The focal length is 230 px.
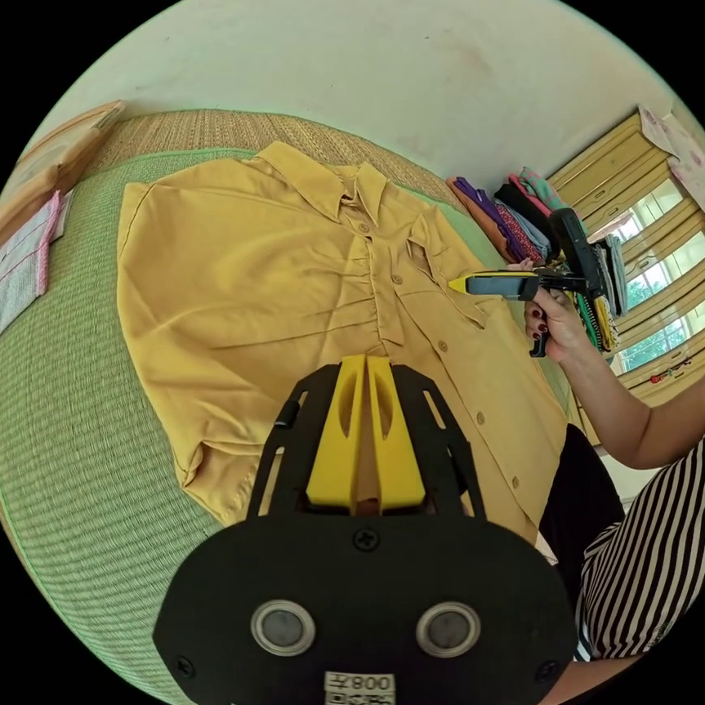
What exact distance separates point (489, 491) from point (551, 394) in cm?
42.7

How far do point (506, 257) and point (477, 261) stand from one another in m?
0.468

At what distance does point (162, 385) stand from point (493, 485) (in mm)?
390

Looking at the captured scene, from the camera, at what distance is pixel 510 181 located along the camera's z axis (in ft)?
3.053

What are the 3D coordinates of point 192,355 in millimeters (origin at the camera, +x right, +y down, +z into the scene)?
(-119, 1, 147)

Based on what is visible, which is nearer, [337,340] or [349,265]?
[337,340]

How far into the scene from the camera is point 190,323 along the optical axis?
15.7 cm

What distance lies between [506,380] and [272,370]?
405 millimetres

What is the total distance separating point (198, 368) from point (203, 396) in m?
0.022

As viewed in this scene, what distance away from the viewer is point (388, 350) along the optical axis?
0.812ft

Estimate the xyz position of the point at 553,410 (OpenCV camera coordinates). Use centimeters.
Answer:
(53.0, 14.7, 44.4)

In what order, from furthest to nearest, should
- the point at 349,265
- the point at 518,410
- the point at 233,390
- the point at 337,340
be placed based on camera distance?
1. the point at 518,410
2. the point at 349,265
3. the point at 337,340
4. the point at 233,390

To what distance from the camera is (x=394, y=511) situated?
0.058 meters

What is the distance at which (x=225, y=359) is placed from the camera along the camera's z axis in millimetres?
165

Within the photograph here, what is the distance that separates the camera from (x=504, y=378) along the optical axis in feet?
1.212

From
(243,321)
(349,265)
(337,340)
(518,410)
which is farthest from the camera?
(518,410)

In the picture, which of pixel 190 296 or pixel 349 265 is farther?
pixel 349 265

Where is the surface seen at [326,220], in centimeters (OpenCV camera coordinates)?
(-3.9, -18.6, 29.2)

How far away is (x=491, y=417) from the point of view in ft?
1.001

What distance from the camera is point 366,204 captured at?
1.123ft

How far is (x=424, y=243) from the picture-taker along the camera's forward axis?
388 millimetres

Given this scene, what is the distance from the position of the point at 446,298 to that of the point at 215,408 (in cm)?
37.3

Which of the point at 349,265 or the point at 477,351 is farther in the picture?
the point at 477,351
